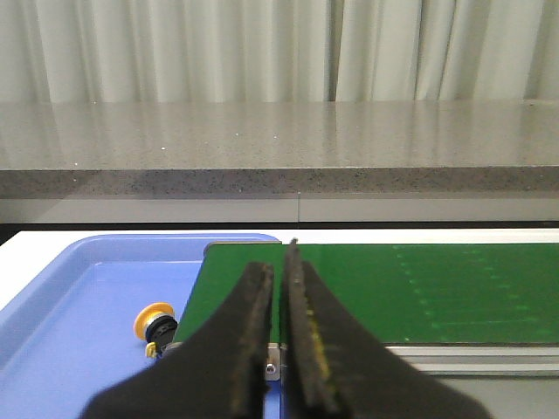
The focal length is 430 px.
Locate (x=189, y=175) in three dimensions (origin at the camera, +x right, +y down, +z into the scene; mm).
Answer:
(-128, -21, 608)

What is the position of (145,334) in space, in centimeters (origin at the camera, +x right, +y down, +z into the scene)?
(-12.1, 13.0, 38.7)

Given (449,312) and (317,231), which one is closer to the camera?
(449,312)

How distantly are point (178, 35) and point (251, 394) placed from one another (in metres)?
1.14

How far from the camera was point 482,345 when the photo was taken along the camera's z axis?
29.9 cm

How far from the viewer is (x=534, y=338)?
301 millimetres

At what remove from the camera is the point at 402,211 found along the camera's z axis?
62.0cm

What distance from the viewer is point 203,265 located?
1.346 feet

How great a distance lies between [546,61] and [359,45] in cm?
47.5

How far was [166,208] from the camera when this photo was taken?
0.63 metres

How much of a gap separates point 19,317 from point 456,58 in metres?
1.08

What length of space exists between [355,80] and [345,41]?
104 millimetres

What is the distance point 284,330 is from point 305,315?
0.054ft

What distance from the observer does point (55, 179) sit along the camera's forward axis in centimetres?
61.4

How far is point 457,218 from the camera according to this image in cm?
62.3

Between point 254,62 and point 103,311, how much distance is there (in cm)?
82.2

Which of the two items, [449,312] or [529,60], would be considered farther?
[529,60]

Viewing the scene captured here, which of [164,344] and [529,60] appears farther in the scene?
[529,60]

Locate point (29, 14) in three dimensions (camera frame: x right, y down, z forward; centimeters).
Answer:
(-61.7, -43.2, 106.0)

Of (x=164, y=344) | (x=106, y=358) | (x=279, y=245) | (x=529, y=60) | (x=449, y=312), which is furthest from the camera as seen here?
(x=529, y=60)

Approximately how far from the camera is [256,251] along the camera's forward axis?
0.43m

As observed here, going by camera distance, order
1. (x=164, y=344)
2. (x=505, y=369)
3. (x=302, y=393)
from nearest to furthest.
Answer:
(x=302, y=393), (x=505, y=369), (x=164, y=344)

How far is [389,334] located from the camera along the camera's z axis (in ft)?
1.01
